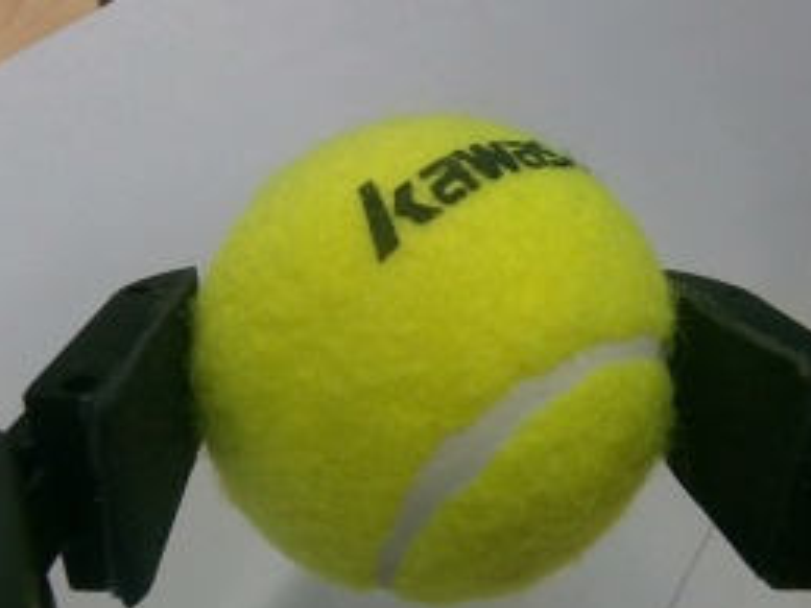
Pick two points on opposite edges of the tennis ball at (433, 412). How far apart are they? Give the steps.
Actual span ≈ 5.4 cm
Edges: (433, 117), (433, 603)
Span in pixels = 603 - 117 = 486 px
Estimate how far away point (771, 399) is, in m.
0.078
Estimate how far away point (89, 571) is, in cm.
7.7
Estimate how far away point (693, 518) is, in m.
0.193
